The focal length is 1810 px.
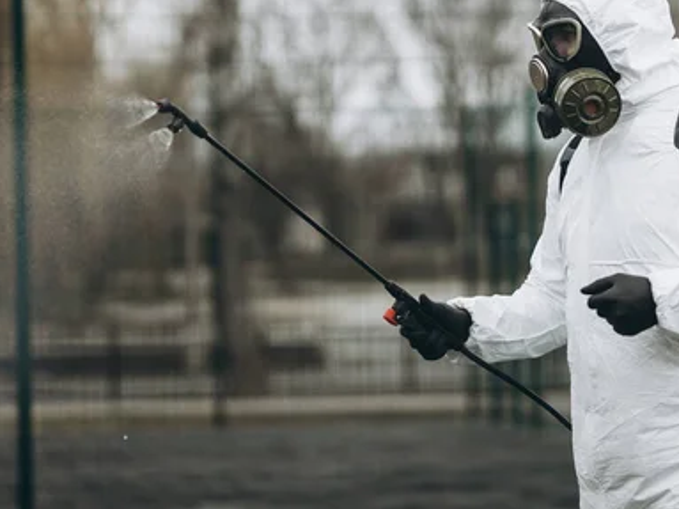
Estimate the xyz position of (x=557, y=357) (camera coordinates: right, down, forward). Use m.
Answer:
(1.55, 0.73, 12.85)

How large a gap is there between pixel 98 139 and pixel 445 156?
618 cm

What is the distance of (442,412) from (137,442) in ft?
7.82

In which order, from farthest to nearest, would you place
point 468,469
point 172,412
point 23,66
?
point 172,412 → point 468,469 → point 23,66

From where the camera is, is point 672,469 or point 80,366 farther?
point 80,366

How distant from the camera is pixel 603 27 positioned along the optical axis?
347 cm

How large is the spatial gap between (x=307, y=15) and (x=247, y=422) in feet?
9.84

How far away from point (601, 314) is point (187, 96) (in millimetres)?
9311

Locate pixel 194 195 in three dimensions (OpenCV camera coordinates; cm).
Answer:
(-104, -42, 1301)

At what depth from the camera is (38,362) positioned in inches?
364

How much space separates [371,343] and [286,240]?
3.11ft

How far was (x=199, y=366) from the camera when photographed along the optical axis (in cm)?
1270

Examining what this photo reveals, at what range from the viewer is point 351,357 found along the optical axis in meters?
12.6

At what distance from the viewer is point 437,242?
1279 cm

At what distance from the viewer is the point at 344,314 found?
12.6 metres

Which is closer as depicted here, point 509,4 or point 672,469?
point 672,469

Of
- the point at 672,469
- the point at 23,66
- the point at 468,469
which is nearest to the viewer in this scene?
the point at 672,469

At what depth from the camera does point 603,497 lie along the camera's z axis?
11.4ft

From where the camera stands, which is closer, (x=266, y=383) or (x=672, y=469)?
(x=672, y=469)

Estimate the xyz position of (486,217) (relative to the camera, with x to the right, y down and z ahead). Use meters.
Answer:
(1.05, -0.26, 12.87)

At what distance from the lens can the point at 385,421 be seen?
13.5 m

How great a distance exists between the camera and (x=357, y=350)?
12645mm

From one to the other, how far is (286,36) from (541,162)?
196 cm
